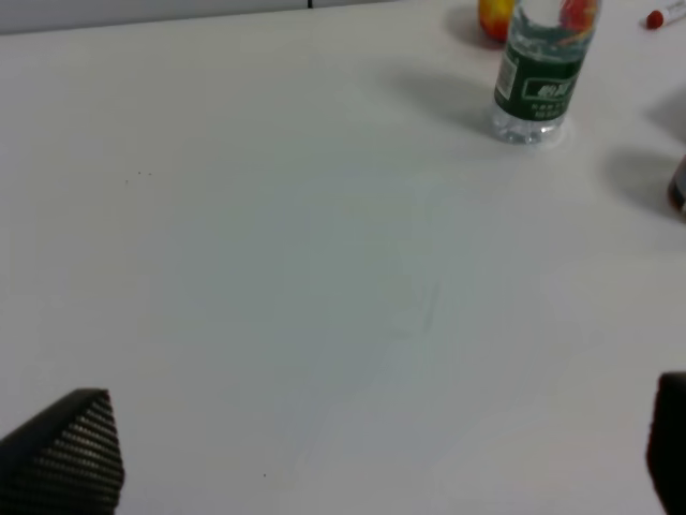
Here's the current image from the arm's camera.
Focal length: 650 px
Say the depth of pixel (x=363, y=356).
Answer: 344 mm
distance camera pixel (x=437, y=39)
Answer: 545 mm
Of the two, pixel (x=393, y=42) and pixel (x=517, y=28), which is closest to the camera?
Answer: pixel (x=517, y=28)
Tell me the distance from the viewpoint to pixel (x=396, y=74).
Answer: 513 mm
